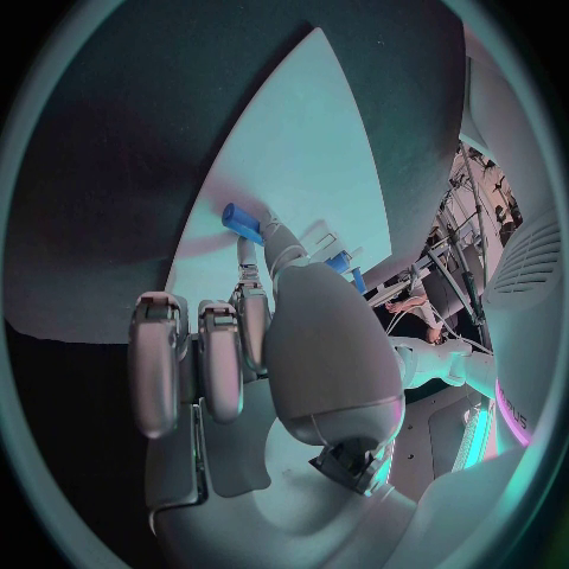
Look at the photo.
Seen from the camera, the spot at pixel [344, 221] lies at a depth of 17 cm.
Seen from the camera, the spot at pixel [187, 234] lies at a depth of 11 cm.
Seen from the camera, the spot at pixel [270, 164] lies at a depth of 9 cm.
